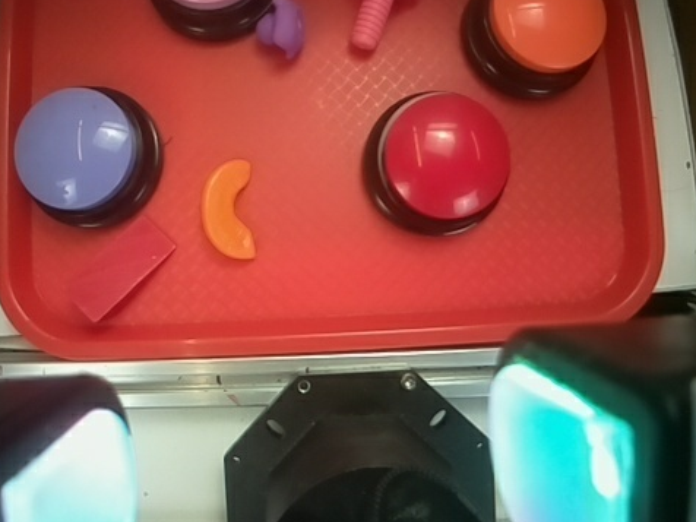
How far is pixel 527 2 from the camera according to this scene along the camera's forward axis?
278 millimetres

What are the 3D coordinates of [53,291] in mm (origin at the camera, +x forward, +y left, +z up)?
(283, 181, -20)

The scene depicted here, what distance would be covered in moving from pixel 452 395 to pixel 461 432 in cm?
2.4

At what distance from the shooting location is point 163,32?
29.1cm

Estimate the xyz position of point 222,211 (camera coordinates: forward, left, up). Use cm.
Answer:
(28.3, 7.4, 2.9)

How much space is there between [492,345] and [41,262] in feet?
0.926

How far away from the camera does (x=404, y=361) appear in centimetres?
29.6

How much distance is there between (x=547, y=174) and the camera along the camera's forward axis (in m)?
0.311

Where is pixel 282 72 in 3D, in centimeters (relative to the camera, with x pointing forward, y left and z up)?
(29.7, 4.1, 11.9)

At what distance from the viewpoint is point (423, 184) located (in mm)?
273

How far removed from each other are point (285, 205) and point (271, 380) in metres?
0.107

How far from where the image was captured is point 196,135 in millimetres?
292

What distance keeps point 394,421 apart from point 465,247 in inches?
4.47

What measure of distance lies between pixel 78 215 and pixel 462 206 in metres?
0.221

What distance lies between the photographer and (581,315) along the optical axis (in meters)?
0.303

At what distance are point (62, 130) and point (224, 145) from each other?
0.304 feet

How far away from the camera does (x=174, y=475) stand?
28.8cm

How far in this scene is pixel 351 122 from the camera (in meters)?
0.300
